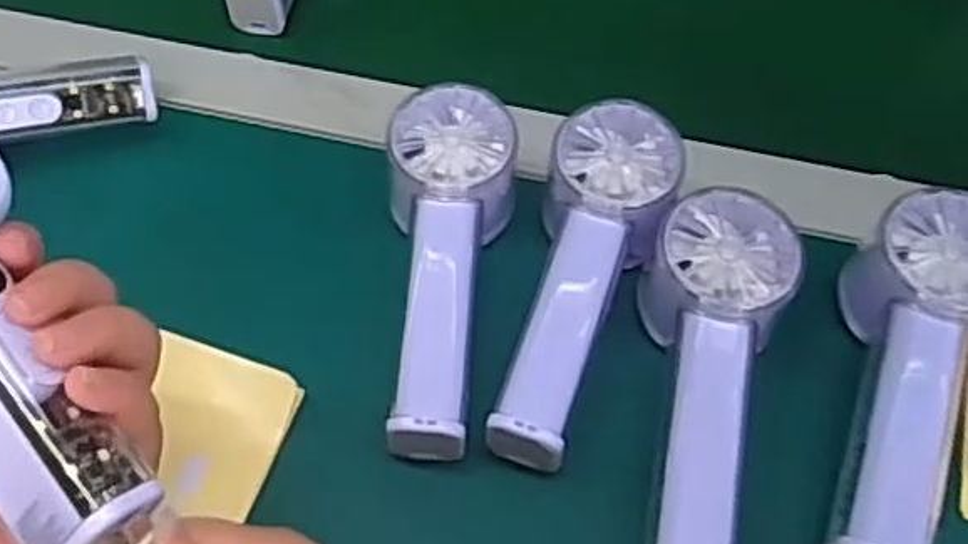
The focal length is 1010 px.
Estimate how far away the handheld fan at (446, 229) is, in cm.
43.3
